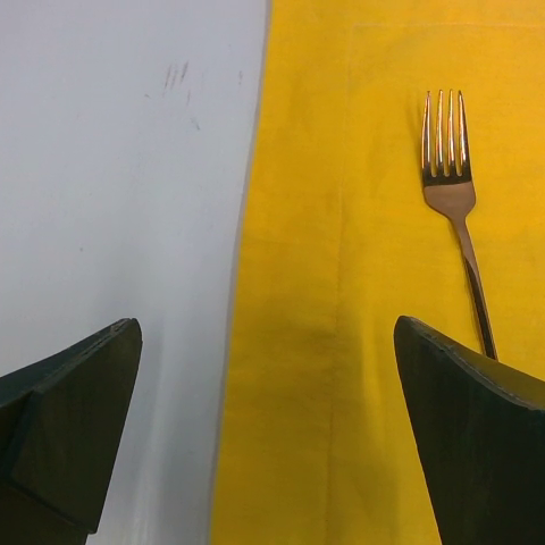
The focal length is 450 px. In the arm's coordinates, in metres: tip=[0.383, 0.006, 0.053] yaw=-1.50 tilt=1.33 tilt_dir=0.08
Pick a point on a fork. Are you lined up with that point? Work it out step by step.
Fork: pixel (455, 193)
Where the gripper would land, going straight down: (268, 357)
Error right in the picture ≈ 0.088 m
Error up in the picture ≈ 0.077 m
Picture right, in the arm's axes = (cos(yaw), sin(yaw)) = (cos(-1.50), sin(-1.50)) = (0.071, -0.997)
Picture up, in the arm's axes = (-sin(yaw), cos(yaw)) = (0.997, 0.071)
Move = error right × picture right + error up × picture up = 0.088 × (0.071, -0.997) + 0.077 × (0.997, 0.071) = (0.083, -0.082) m
Goal = tip + move = (0.383, 0.006) + (0.083, -0.082) = (0.466, -0.076) m
Length of the move = √(0.083² + (-0.082)²) = 0.117 m
Lined up (within 0.02 m)? 0.117 ≥ 0.02, so no
